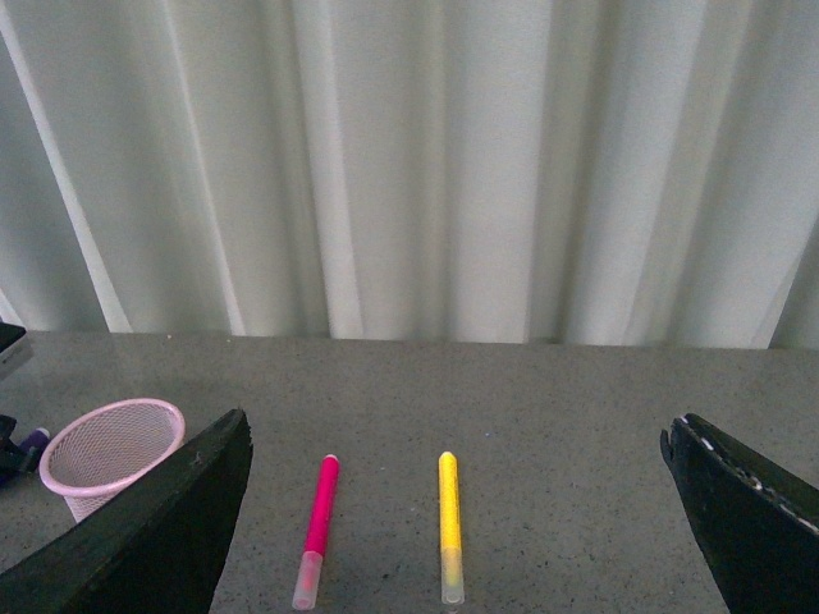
Input: What left-right and up-down translation of the end effector aligns it with the pink pen, leaving depth alone (inches)?
Output: left 3.1 inches; down 10.6 inches
Input: What is the projected distance from the fingertips to the pink pen along the approach direction (inches)?
Output: 5.0 inches
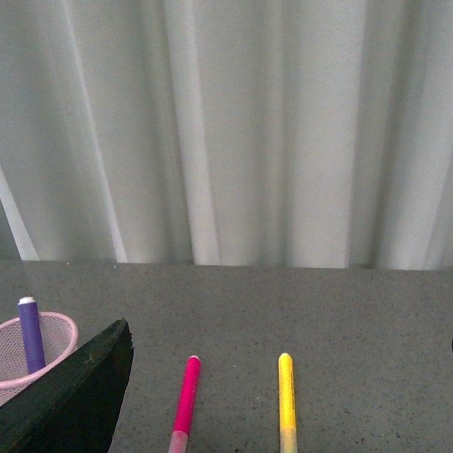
Input: What left-right and up-down translation of the end effector aligns it with the pink pen at <192, 370>, leaving depth alone (inches)?
Output: left 3.1 inches; down 10.6 inches
Input: What is the projected distance from the fingertips to the purple pen at <28, 310> along the approach direction (inches)?
Output: 8.2 inches
